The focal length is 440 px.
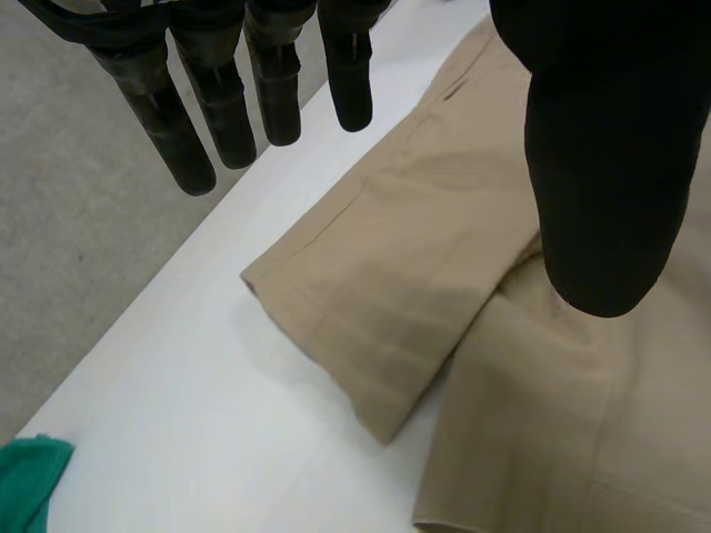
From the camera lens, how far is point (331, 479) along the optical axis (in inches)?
10.19

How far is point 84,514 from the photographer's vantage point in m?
0.39

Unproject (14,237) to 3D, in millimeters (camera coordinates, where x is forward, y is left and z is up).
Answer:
(600, 474, 46)

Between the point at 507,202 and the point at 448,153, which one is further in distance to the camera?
the point at 448,153

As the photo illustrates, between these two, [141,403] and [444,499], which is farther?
[141,403]

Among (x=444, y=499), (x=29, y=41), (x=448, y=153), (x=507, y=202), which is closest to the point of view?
(x=444, y=499)

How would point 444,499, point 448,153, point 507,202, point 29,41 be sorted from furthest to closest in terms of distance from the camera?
point 29,41, point 448,153, point 507,202, point 444,499

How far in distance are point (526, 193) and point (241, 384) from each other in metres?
0.27

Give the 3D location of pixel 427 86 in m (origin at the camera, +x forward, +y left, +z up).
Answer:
(0.524, -0.085, 0.222)

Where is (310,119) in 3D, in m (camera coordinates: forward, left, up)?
(0.736, 0.078, 0.255)

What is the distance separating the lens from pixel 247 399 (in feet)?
1.16

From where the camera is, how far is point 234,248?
0.57m

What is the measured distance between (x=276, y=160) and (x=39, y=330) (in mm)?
434

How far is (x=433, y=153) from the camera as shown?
405 mm

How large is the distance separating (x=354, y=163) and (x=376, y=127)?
2.52 inches

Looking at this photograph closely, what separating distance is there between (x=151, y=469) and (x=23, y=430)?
0.41m

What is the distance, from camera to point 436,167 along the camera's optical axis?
39.3 centimetres

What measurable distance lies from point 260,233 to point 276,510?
13.66 inches

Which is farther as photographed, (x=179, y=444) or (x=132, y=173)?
(x=132, y=173)

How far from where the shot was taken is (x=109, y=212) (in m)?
0.66

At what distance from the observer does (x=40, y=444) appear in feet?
1.48

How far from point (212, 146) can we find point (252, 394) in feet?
1.70

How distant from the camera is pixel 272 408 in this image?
12.97 inches
